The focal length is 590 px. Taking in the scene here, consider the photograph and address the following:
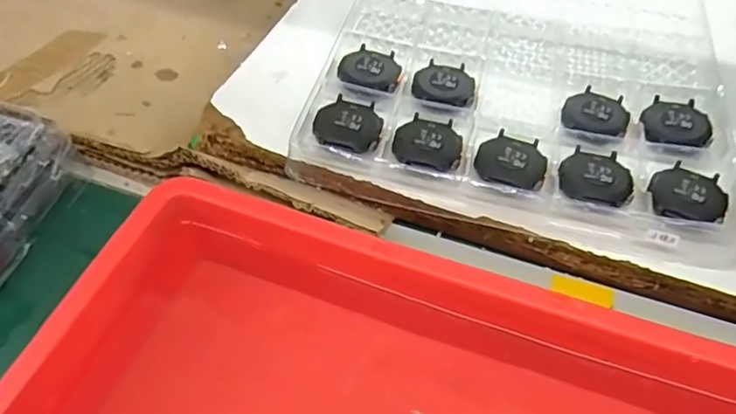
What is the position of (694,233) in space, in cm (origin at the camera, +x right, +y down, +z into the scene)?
(20.3, 1.7, 36.6)

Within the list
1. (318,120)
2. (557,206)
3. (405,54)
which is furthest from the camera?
(405,54)

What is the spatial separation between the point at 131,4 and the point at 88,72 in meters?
0.112

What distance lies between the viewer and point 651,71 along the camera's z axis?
0.486 metres

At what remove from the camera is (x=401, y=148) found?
1.336 feet

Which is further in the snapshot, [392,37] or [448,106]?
[392,37]

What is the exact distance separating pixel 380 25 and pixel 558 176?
0.699 feet

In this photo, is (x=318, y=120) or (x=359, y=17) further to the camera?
(x=359, y=17)

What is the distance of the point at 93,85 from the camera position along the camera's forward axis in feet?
1.577

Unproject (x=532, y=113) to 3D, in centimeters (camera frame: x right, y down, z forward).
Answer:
(12.4, -7.1, 44.4)

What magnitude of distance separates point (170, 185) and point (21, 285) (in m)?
0.149

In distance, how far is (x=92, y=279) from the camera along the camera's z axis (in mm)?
295

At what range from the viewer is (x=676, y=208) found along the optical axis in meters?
0.378

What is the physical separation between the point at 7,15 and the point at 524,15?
499mm

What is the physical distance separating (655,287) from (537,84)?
0.611 ft

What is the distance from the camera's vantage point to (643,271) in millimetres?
365

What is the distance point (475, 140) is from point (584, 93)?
0.355 feet

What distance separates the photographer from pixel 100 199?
0.440 metres

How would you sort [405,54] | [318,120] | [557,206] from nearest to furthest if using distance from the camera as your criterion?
[557,206], [318,120], [405,54]

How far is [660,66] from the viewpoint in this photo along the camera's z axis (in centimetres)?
48.8

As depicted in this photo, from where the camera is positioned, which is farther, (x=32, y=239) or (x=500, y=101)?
(x=500, y=101)

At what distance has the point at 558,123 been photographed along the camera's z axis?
436mm

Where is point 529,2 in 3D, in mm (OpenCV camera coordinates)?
(153, -194, 557)
